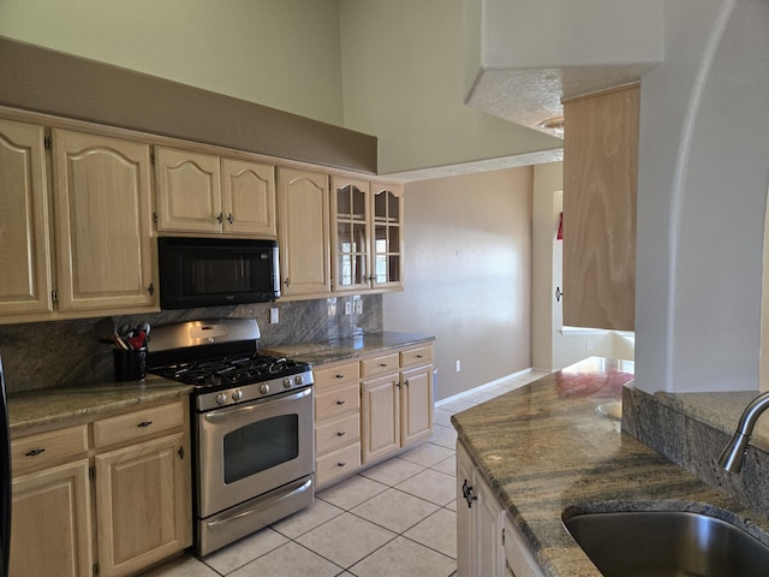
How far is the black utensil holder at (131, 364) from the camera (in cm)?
250.6
